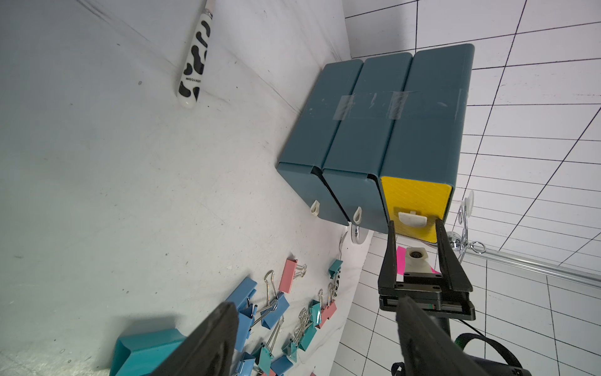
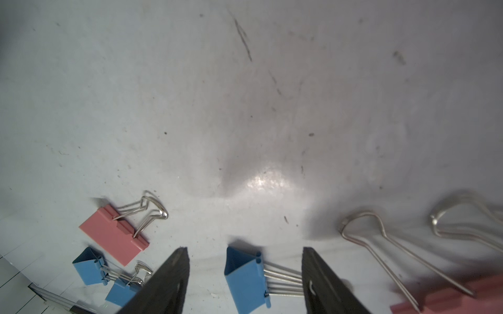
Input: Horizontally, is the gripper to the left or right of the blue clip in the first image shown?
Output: right
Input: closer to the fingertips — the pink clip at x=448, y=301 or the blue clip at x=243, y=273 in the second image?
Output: the blue clip
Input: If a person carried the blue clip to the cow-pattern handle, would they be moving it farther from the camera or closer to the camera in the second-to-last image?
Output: closer
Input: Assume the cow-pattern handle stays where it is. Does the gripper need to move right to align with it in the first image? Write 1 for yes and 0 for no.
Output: 0
